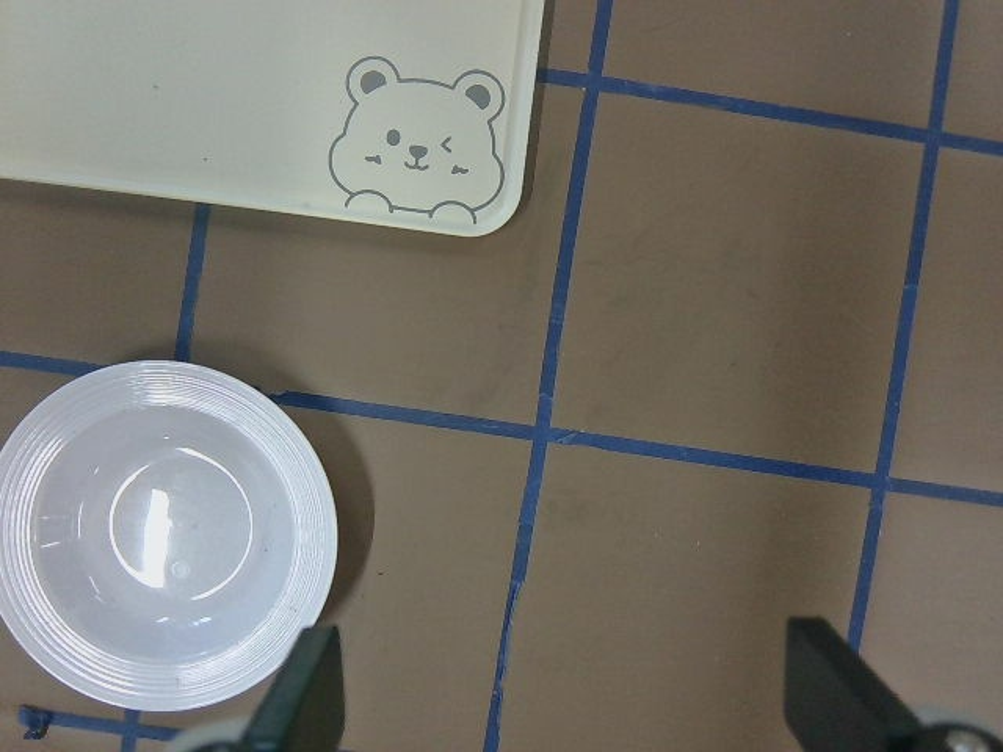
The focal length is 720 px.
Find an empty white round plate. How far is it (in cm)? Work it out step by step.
Position in the image: (32, 535)
Endpoints: (167, 362), (167, 710)
Apparent size = 710 - 362 = 348 px
Actual size: about 22.6 cm
Depth = focal length * actual size / apparent size = 720 * 22.6 / 348 = 46.8 cm
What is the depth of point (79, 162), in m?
0.477
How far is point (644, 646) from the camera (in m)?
0.503
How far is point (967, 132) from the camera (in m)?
0.497
